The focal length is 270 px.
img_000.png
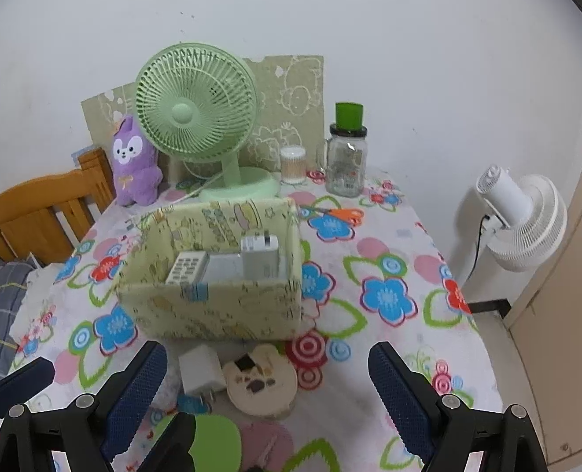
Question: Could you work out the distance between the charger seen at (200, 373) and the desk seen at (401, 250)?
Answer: 35.0cm

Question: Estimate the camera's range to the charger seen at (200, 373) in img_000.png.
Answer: 23.6cm

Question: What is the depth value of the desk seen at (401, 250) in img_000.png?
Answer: 42.2cm

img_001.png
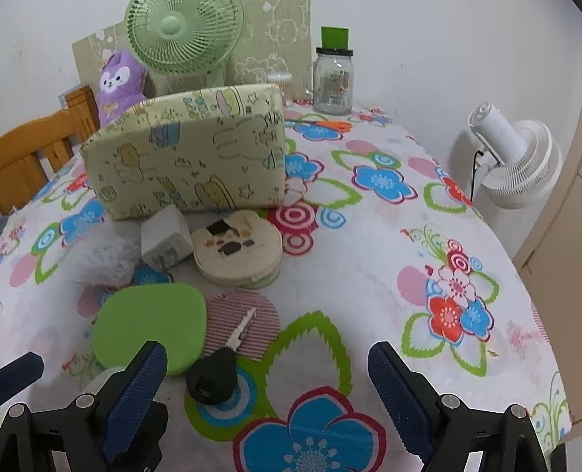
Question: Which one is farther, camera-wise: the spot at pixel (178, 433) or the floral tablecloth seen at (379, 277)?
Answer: The floral tablecloth seen at (379, 277)

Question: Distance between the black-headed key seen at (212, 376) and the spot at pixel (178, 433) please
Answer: 4.4cm

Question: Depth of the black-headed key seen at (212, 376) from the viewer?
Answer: 14.2cm

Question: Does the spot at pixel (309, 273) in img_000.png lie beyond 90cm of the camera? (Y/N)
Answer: N

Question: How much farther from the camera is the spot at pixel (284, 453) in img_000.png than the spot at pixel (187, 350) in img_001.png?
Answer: 4.0cm

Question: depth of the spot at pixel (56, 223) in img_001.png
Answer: 27.3cm

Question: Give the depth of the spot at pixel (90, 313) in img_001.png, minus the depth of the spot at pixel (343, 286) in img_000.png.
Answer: -18.7cm

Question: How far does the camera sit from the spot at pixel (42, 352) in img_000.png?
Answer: 25.8cm

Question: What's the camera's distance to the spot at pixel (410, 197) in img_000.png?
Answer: 73.2cm

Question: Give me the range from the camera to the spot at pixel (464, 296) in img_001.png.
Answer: 19.6cm

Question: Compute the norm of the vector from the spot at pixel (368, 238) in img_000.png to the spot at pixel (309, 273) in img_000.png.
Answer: 13.0cm

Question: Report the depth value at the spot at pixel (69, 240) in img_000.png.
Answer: 74.8cm

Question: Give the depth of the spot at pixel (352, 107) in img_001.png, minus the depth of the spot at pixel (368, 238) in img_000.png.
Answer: 12.9cm

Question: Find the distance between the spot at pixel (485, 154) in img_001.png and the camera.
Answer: 55.9cm

